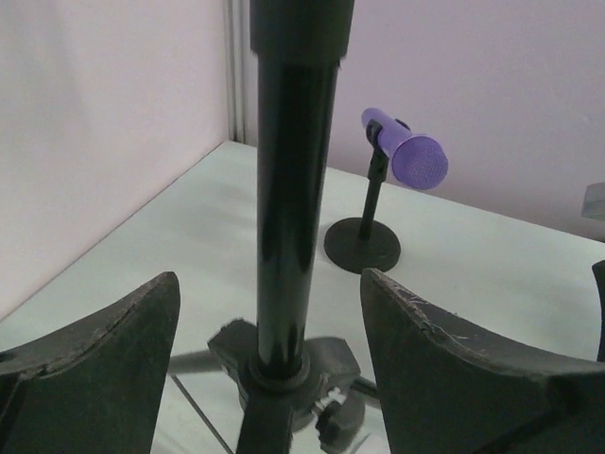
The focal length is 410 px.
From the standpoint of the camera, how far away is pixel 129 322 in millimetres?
96

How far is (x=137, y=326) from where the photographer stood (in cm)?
10.1

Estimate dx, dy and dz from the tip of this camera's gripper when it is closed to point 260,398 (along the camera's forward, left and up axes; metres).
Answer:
(0.017, 0.004, -0.053)

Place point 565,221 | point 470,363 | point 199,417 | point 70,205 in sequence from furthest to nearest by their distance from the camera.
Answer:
point 565,221 → point 70,205 → point 199,417 → point 470,363

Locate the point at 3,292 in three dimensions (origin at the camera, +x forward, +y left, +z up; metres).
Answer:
(0.458, 0.361, -0.079)

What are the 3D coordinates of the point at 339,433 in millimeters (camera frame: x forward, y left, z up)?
(164, -15, -83)

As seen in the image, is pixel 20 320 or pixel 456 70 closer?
pixel 20 320

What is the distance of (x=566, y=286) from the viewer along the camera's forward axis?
0.59 metres

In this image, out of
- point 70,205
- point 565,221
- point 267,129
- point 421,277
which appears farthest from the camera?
point 565,221

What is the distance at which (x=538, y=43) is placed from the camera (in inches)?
23.67

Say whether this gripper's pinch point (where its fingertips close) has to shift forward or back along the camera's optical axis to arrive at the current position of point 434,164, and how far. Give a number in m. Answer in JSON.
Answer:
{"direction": "forward", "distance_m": 0.224}

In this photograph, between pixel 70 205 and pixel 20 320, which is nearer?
pixel 20 320

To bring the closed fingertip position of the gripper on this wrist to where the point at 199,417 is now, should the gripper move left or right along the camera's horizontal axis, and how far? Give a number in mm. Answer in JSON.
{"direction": "left", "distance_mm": 91}

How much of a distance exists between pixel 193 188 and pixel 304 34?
0.65 metres

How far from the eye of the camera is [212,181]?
2.383ft

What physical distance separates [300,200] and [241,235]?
0.52 m

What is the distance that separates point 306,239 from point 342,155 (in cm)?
71.0

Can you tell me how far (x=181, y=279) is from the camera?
1.778 ft

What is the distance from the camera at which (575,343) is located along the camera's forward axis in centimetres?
51.7

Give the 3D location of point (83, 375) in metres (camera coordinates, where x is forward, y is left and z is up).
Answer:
(0.073, 0.041, -0.028)

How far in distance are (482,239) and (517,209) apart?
0.14 metres

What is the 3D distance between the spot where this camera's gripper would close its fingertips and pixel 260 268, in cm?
1.4

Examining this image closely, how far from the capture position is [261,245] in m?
0.13

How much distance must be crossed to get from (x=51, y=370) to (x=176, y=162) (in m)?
0.69

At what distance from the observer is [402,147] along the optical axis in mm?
378

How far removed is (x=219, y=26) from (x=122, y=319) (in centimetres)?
72.9

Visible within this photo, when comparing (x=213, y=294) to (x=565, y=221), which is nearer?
(x=213, y=294)
